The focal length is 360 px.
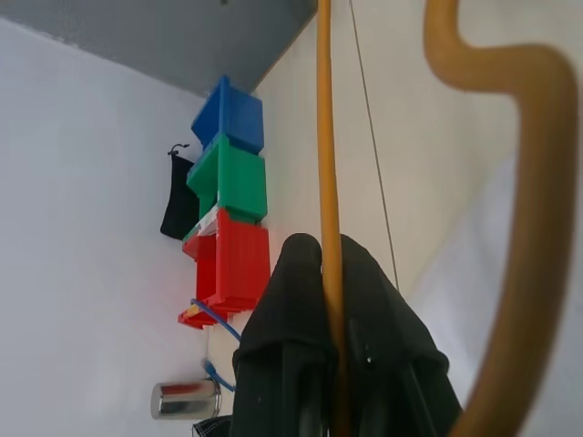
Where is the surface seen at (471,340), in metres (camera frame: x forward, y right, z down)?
(0.213, 0.108, 0.072)

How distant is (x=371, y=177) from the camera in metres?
0.361

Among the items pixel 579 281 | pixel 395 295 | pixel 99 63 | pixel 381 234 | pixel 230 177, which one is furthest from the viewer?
pixel 99 63

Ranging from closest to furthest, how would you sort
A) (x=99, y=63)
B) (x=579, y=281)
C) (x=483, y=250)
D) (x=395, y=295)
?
(x=395, y=295) → (x=579, y=281) → (x=483, y=250) → (x=99, y=63)

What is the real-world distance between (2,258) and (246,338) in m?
0.591

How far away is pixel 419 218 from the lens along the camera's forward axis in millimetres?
299

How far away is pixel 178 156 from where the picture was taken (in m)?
0.704

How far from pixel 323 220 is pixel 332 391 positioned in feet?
0.112

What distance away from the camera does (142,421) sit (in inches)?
20.19

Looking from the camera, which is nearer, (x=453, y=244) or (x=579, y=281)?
(x=579, y=281)

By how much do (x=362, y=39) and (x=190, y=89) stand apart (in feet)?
1.647

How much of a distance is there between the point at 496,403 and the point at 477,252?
131mm

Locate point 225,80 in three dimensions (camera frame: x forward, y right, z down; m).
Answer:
(0.597, -0.110, -0.235)

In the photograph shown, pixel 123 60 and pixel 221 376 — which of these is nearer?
pixel 221 376

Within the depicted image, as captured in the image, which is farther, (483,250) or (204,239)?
(204,239)

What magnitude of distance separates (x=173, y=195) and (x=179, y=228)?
6.5 cm

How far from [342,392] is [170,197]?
64.8 centimetres

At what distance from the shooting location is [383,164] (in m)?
0.350

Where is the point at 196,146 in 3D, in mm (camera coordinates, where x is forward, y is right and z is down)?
(739, -197, -154)

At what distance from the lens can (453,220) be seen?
269 mm

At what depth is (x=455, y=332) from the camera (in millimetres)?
224

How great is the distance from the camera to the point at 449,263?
0.252 meters

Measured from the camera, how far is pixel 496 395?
0.387 feet
